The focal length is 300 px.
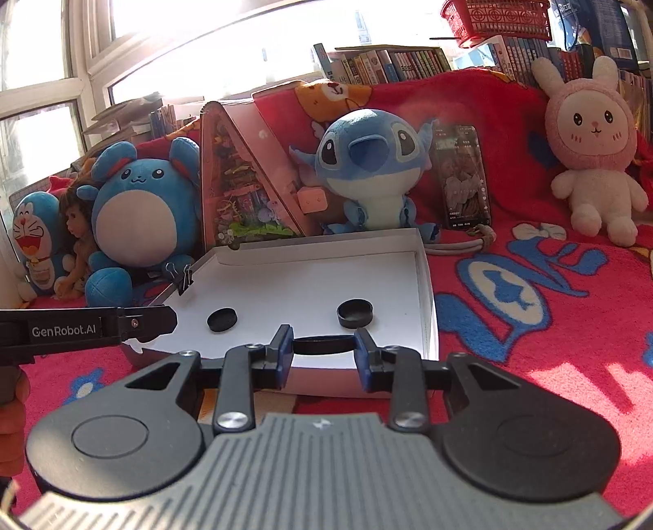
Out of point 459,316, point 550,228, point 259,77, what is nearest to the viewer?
point 459,316

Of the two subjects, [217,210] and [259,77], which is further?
[259,77]

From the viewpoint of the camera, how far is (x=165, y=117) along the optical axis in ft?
1.553

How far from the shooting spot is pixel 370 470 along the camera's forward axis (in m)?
0.043

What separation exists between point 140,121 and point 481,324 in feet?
2.093

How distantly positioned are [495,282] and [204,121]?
1.332ft

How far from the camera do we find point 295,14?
0.544 metres

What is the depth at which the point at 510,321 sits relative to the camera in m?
0.233

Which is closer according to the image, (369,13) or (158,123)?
(158,123)

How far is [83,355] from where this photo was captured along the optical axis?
0.955 feet

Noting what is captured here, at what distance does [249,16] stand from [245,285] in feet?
2.138

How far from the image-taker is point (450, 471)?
0.040 metres

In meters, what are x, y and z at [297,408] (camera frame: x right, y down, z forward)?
(-0.019, 0.111, 0.207)

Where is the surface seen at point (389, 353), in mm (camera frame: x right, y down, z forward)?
(23, 32, 99)

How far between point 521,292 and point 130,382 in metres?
0.319

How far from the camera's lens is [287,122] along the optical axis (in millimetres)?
456

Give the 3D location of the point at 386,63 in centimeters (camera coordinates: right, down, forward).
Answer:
(11.2, -34.5, 44.7)

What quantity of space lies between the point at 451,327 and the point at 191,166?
41.0 cm

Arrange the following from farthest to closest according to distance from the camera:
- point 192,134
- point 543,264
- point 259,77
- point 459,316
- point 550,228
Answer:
point 259,77 → point 192,134 → point 550,228 → point 543,264 → point 459,316

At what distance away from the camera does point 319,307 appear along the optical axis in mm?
314

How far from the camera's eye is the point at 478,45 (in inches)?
15.28

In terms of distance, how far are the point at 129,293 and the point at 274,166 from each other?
11.08 inches
